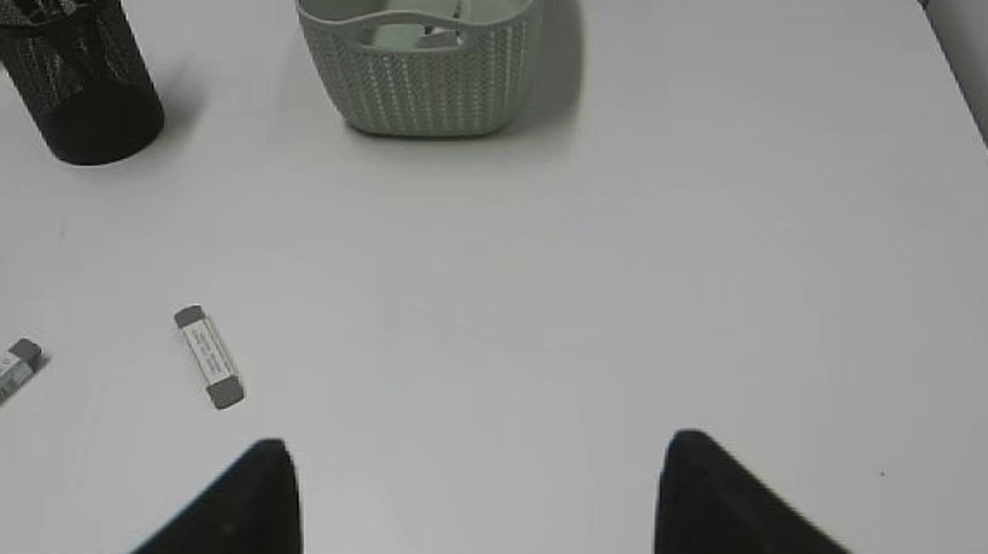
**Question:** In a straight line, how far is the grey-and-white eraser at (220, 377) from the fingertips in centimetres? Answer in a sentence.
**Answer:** Measured at the fingertips, my distance to the grey-and-white eraser at (220, 377) is 33.3 centimetres.

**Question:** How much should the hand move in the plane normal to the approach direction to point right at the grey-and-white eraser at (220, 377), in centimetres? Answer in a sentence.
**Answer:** Aligning the claw with the grey-and-white eraser at (220, 377) in the tool frame takes 12.6 centimetres left and 12.7 centimetres down.

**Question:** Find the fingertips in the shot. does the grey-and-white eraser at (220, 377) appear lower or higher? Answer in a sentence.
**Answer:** In the shot, the grey-and-white eraser at (220, 377) appears higher than the fingertips.

